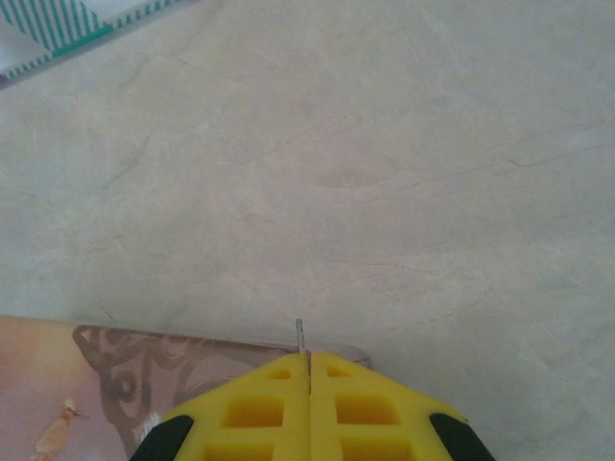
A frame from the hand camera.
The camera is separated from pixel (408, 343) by 186 mm.
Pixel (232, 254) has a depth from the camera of 240 mm.
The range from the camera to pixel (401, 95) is 219 mm.
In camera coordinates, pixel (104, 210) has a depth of 299 mm.
